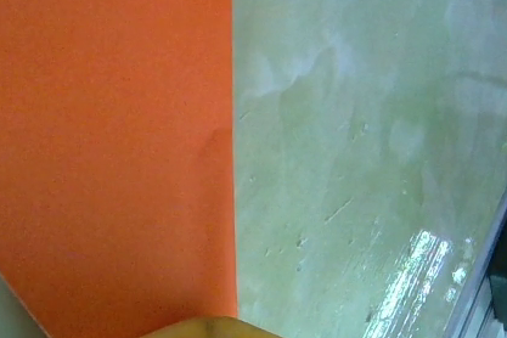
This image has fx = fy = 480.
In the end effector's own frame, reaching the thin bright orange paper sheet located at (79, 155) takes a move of 18 mm to the left, 41 mm up and 10 mm back.
